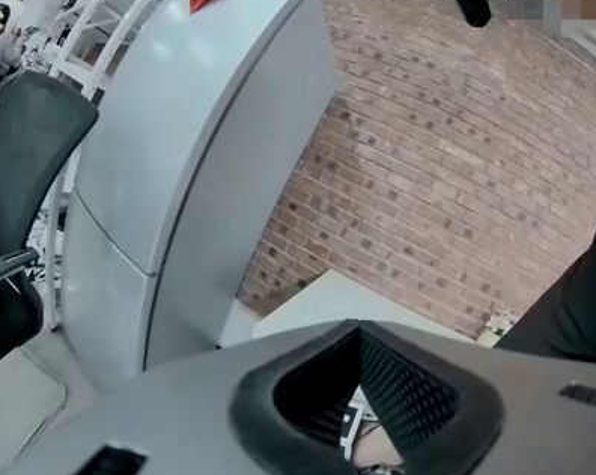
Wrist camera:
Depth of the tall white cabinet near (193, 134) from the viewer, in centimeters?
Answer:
approx. 45.4 centimeters
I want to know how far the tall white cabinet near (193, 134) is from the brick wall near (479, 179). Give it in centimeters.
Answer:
approx. 101.2 centimeters
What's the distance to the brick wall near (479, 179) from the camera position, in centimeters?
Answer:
approx. 72.8 centimeters
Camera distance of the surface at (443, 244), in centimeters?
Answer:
approx. 80.8 centimeters
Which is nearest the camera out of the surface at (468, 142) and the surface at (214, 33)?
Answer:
the surface at (214, 33)
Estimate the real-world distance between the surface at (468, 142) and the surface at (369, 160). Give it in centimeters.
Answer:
approx. 45.1 centimeters
